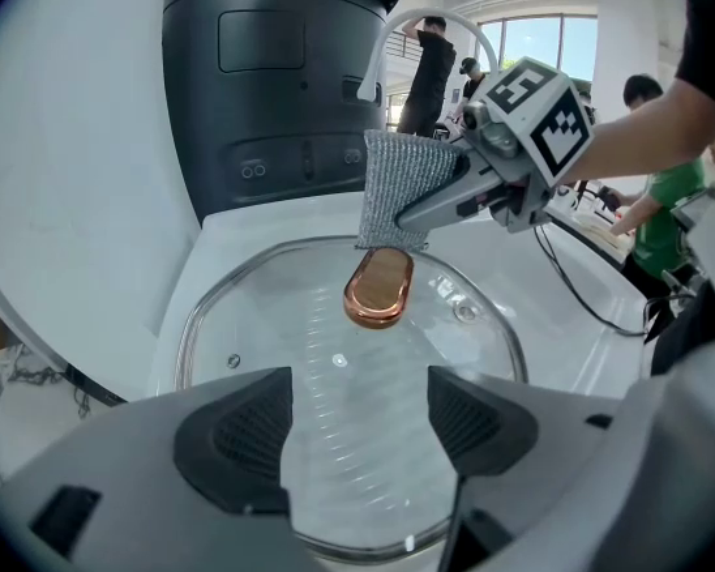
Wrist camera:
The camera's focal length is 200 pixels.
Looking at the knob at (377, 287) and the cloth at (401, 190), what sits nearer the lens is the knob.
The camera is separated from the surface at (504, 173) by 4.6 inches.
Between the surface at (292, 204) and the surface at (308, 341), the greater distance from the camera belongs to the surface at (292, 204).
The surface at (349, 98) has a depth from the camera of 12.9 inches.
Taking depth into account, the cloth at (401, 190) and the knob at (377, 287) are 4.3 inches apart.
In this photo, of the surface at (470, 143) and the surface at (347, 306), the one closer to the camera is the surface at (347, 306).
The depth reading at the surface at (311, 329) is 8.1 inches.
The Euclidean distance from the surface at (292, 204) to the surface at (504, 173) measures 11.8 inches.
